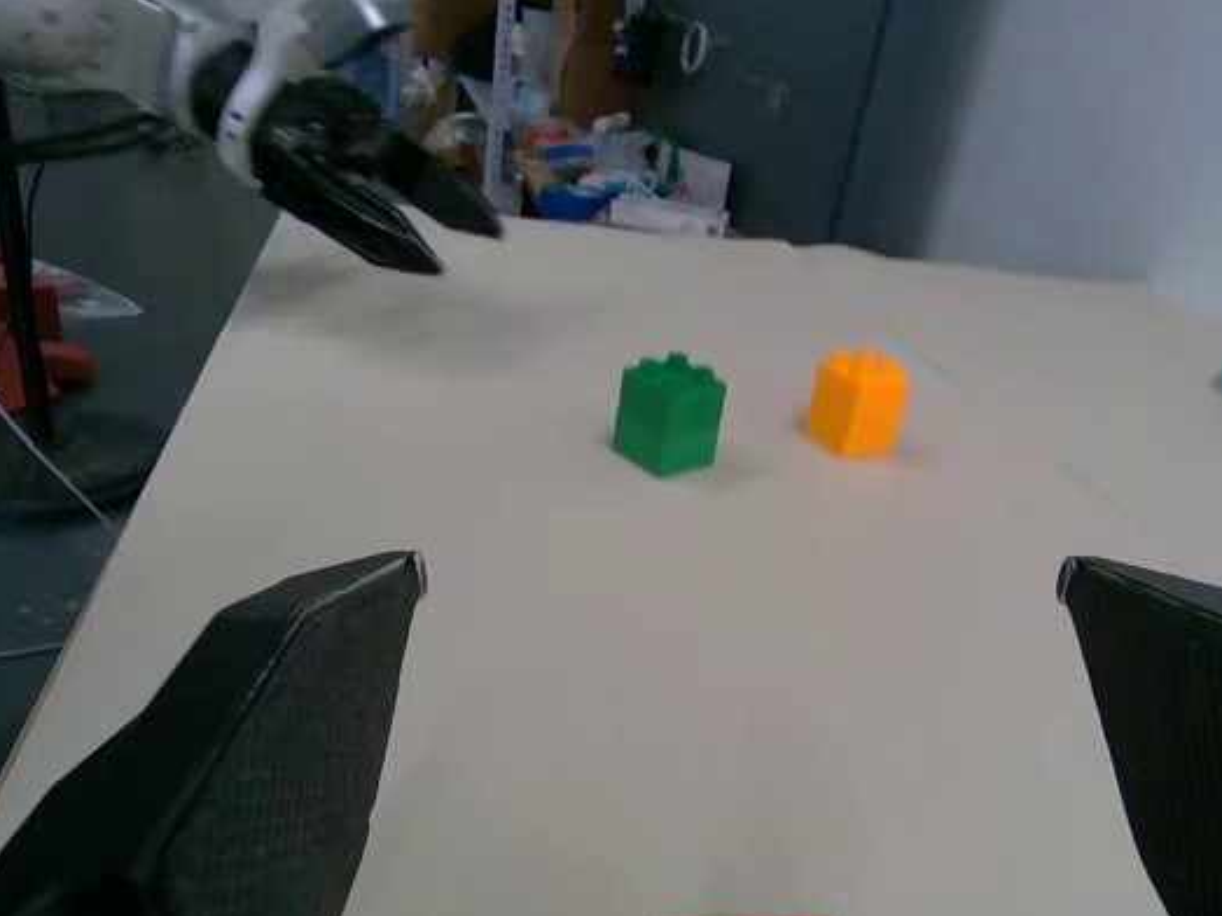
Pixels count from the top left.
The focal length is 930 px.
true width of the yellow-orange cube (m):
0.044
the yellow-orange cube camera depth (m):
0.416
